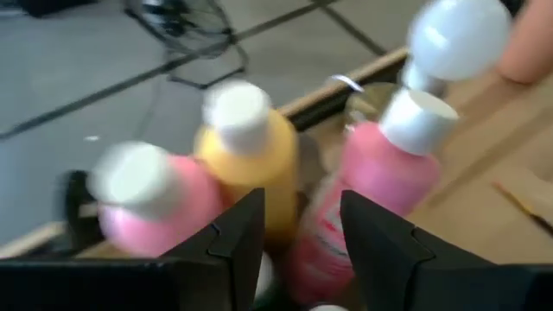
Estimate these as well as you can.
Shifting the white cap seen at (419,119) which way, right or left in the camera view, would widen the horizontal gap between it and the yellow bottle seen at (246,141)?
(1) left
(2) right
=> 2
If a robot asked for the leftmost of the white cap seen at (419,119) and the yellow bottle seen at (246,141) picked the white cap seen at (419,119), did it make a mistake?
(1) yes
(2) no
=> 1
